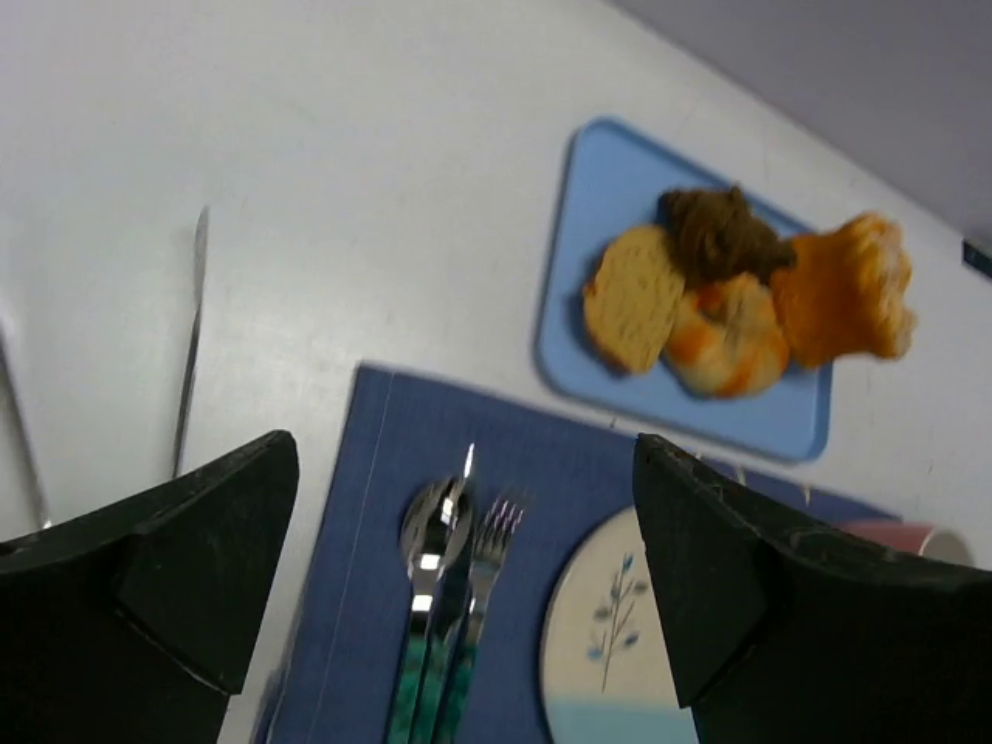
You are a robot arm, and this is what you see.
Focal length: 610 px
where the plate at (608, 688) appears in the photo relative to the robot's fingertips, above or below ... below
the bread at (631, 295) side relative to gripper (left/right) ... right
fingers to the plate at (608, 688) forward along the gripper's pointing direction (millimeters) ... 16
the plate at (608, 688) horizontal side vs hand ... right
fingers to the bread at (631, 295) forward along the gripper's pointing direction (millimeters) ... 245
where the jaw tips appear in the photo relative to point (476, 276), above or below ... below
